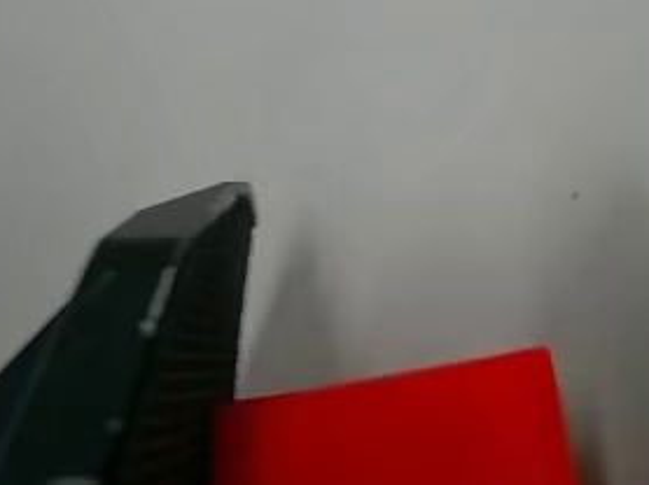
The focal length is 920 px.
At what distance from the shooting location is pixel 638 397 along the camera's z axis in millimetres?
92

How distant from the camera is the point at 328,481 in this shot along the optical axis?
7.6 cm

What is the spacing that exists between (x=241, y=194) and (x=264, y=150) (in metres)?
0.018

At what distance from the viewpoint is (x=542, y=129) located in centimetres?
11.5

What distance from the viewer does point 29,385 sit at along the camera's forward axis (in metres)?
0.067

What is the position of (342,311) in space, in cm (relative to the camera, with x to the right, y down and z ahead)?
(0.2, 0.8, 11.1)

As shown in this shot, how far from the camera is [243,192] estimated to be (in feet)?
0.364

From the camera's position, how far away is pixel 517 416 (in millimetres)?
73

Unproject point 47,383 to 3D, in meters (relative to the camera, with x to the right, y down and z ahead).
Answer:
(-0.019, 0.010, 0.067)

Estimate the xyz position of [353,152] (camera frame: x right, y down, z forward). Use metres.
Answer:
(0.004, -0.012, 0.123)

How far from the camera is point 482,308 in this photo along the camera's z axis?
10.5 centimetres

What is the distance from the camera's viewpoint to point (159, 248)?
0.077 meters

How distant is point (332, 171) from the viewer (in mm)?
122
